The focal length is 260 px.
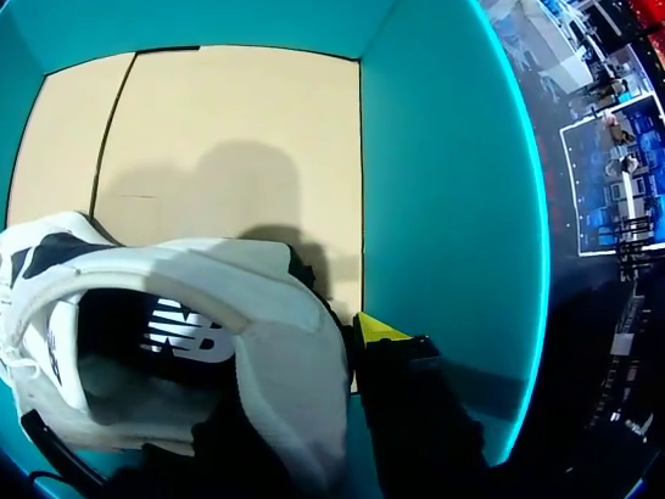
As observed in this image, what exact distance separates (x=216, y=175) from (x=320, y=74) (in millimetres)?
120

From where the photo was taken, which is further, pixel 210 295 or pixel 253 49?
pixel 253 49

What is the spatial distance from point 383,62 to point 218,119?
12.6 cm

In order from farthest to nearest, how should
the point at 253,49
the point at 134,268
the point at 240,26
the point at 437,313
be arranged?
the point at 253,49 → the point at 240,26 → the point at 437,313 → the point at 134,268

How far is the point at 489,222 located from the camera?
79 millimetres

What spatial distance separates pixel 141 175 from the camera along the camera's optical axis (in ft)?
0.46

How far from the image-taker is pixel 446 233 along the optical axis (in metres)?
0.10

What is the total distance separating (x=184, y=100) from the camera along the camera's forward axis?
5.81 inches

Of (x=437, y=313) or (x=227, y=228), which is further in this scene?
(x=227, y=228)

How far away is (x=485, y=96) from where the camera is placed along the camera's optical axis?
72 mm

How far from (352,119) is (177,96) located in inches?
5.62

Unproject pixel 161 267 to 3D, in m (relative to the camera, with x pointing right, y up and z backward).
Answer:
(-0.058, -0.007, -0.074)

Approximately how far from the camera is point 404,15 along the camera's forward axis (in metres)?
0.11

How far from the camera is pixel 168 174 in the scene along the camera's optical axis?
0.15 metres

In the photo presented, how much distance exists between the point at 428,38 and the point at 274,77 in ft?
0.41

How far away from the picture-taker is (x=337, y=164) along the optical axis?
18.2 centimetres

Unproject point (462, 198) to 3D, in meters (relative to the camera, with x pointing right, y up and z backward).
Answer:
(0.052, 0.019, -0.092)

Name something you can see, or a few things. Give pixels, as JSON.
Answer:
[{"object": "white shoe", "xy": [174, 320]}]
